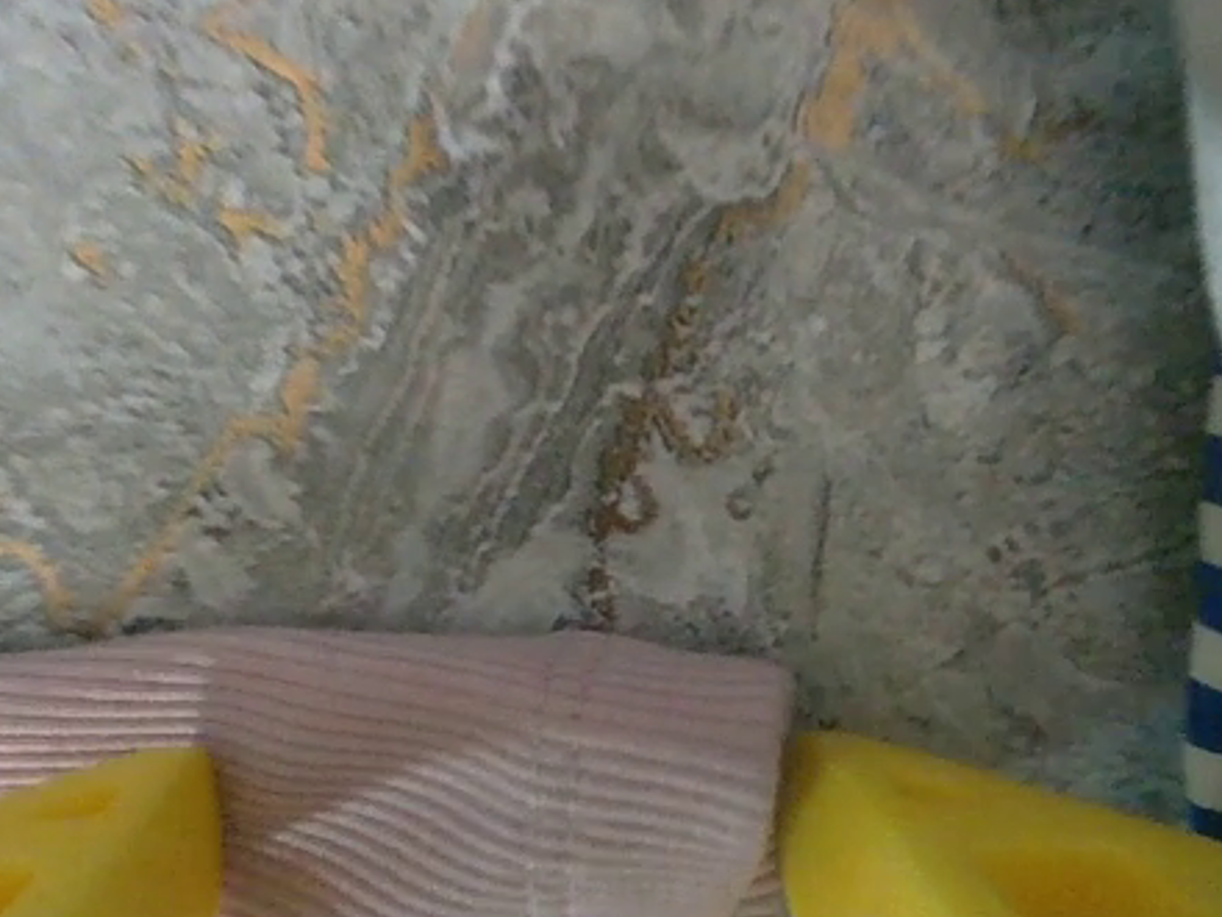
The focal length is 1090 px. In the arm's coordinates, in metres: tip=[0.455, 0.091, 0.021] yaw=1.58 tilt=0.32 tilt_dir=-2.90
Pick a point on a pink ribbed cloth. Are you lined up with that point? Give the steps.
Pink ribbed cloth: pixel (501, 840)
Where the gripper would land: (502, 792)
Error right in the image ≈ 0.000 m
Error up in the image ≈ -0.002 m
Image right, in the arm's axes = (cos(yaw), sin(yaw)) = (cos(1.58), sin(1.58)) = (-0.009, 1.000)
Image up, in the arm's axes = (-sin(yaw), cos(yaw)) = (-1.000, -0.009)
Move = error right * image right + error up * image up = 0.000 * (-0.009, 1.000) + (-0.002) * (-1.000, -0.009) = (0.002, 0.000) m
Goal = tip + move = (0.455, 0.091) + (0.002, 0.000) = (0.457, 0.091) m
Length of the move = sqrt(0.002^2 + 0.000^2) = 0.002 m
Lined up (within 0.02 m)? 0.002 < 0.02, so yes
